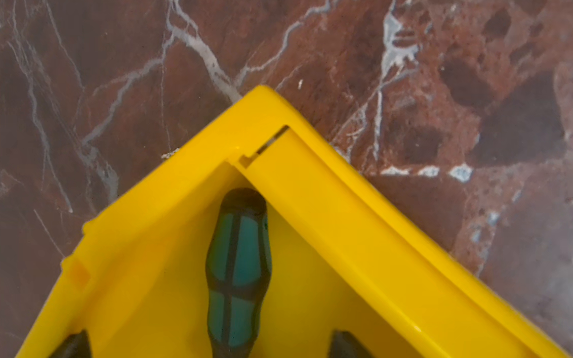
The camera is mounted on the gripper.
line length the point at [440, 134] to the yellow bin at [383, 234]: 52 millimetres
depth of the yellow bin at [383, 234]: 100 millimetres
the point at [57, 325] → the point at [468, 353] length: 104 millimetres
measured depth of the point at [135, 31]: 142 millimetres
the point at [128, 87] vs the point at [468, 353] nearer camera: the point at [468, 353]
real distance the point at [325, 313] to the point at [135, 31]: 143 millimetres
